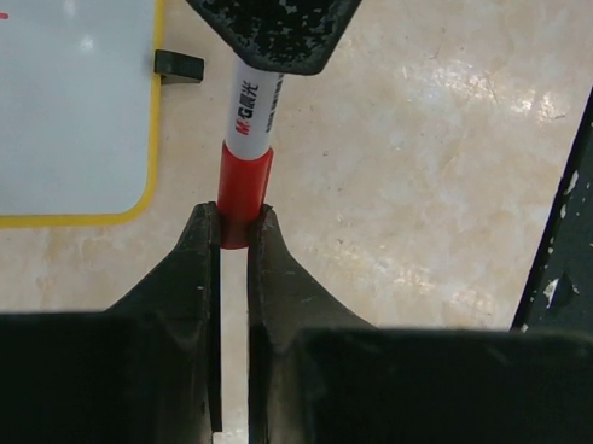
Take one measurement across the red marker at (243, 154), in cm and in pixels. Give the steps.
Real size ≈ 1.1 cm
Edges: (223, 152), (272, 159)
Size in pixels = sqrt((272 - 223)^2 + (159 - 152)^2) = 49 px
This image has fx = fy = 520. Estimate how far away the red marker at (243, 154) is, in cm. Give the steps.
Distance from the camera = focal length * real size / size in pixels = 520 * 1.1 / 49 = 11.7 cm
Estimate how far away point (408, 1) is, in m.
0.316
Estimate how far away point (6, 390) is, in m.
0.032
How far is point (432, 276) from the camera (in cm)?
30.4
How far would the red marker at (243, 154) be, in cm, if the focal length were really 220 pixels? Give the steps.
Distance from the camera = focal length * real size / size in pixels = 220 * 1.1 / 49 = 4.9 cm
